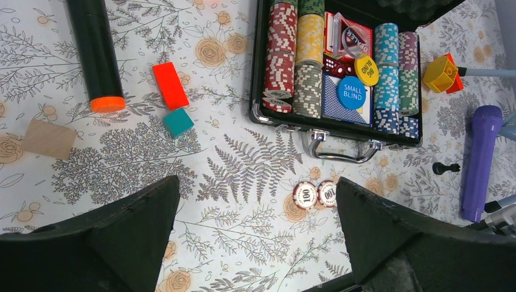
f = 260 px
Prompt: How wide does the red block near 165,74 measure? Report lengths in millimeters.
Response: roughly 25 millimeters

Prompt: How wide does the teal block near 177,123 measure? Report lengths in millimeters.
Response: roughly 27 millimeters

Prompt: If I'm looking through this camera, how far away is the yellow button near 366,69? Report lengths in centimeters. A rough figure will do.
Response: About 39 centimeters from the camera.

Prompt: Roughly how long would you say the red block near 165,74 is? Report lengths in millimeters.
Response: About 55 millimeters, I think.

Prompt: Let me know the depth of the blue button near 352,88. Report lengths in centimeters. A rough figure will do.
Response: Maybe 38 centimeters.

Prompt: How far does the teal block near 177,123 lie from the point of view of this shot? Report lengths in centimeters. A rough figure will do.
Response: Its depth is about 29 centimeters.

